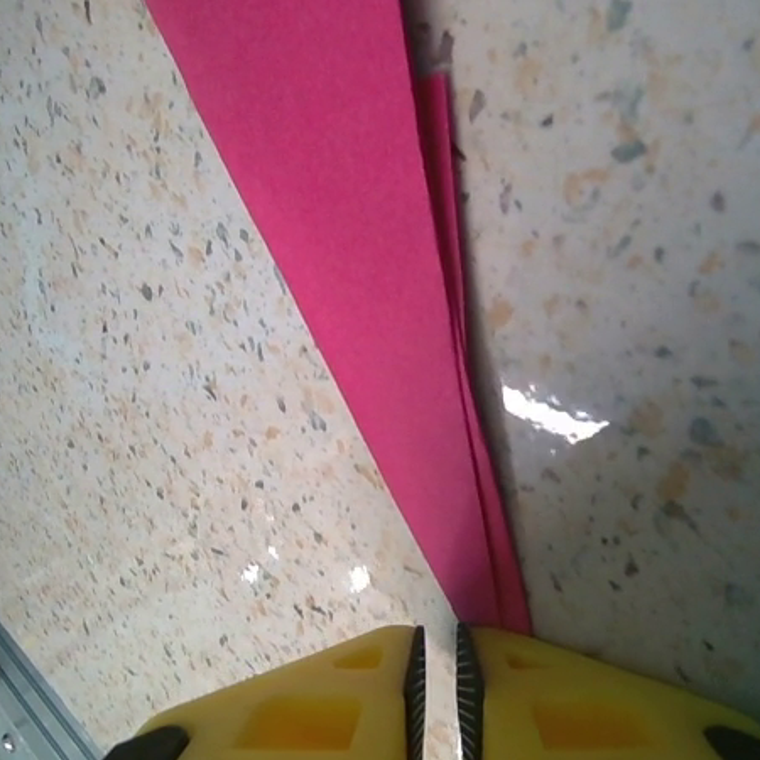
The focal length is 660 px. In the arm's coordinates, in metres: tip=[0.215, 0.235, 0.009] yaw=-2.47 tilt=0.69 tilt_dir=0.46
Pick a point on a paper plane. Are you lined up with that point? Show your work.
Paper plane: pixel (345, 255)
Spot straight below the gripper: (461, 642)
Error right in the image ≈ -0.018 m
Error up in the image ≈ 0.055 m
Image right, in the arm's axes = (cos(yaw), sin(yaw)) = (cos(-2.47), sin(-2.47)) = (-0.783, -0.622)
Image up, in the arm's axes = (-sin(yaw), cos(yaw)) = (0.622, -0.783)
Move = error right × image right + error up × image up = -0.018 × (-0.783, -0.622) + 0.055 × (0.622, -0.783) = (0.048, -0.032) m
New position = tip + move = (0.215, 0.235) + (0.048, -0.032) = (0.263, 0.203) m
Distance to move = √(0.048² + (-0.032)²) = 0.058 m
Lined up (within 0.02 m)? 0.058 ≥ 0.02, so no
